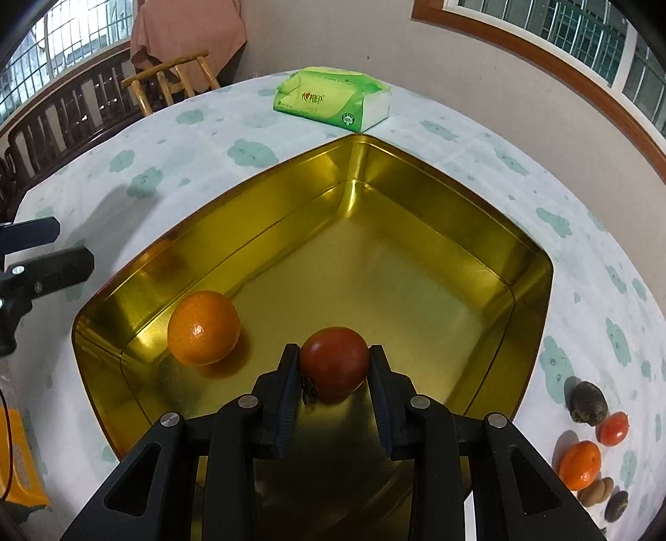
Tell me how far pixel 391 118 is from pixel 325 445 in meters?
0.393

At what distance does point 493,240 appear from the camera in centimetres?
16.2

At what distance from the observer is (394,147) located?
0.177 meters

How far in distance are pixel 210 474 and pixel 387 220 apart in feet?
0.626

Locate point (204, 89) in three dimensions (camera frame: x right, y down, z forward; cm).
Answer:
(-95.4, -136.9, 145.4)

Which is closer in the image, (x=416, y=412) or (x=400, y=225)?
(x=416, y=412)

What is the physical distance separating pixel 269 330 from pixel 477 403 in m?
0.125

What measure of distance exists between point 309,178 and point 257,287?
0.084 m

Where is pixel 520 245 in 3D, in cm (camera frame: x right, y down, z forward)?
(12.8, -1.9, 14.7)

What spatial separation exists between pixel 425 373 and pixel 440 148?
0.279 m

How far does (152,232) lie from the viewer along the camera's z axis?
177 millimetres

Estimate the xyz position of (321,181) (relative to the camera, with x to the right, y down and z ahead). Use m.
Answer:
(-0.009, -0.067, 0.191)

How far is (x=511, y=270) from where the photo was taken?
6.41 inches

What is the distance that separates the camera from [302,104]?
281 mm

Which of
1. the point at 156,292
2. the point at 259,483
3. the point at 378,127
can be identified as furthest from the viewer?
the point at 378,127

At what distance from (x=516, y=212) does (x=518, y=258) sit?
0.128m

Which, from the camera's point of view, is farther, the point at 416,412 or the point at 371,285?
the point at 371,285

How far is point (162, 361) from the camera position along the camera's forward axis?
0.124 m

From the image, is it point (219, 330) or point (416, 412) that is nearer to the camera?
point (416, 412)

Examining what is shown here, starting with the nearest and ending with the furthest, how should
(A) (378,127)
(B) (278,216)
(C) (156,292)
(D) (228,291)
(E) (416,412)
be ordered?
(E) (416,412) < (C) (156,292) < (D) (228,291) < (B) (278,216) < (A) (378,127)

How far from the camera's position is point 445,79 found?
28.21 inches

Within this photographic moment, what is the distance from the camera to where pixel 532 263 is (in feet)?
0.471

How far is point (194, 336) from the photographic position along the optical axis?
108 mm
